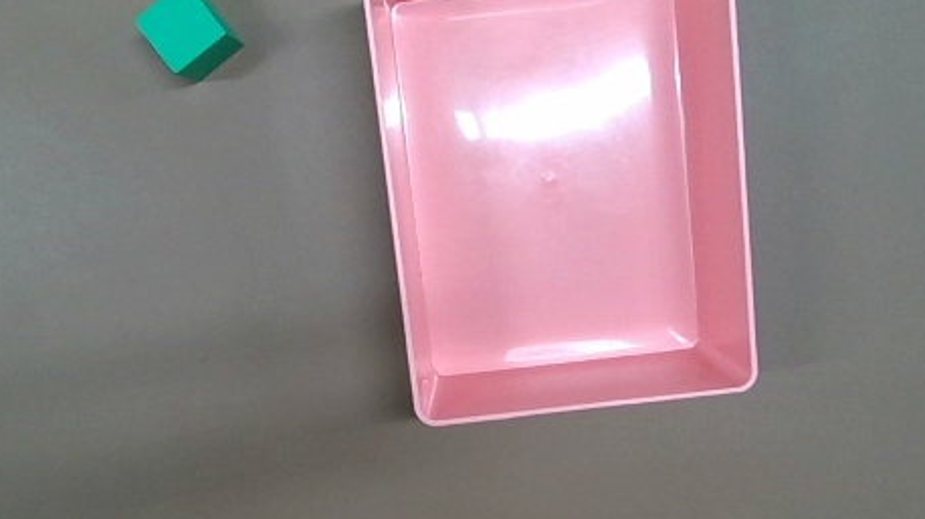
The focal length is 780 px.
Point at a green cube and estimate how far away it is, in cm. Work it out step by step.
Location: (180, 25)
Edge pixels: (159, 0), (217, 67)
Span in pixels = √((217 − 159)² + (67 − 0)²) = 89 px
Physical span ≈ 6.2 cm
Depth = focal length × physical span ÷ span in pixels = 780 × 6.2 ÷ 89 = 54.3 cm
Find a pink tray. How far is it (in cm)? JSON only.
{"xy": [562, 126], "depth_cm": 61.3}
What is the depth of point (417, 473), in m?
0.666
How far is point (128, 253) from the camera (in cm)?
63.9
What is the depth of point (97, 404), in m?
0.661
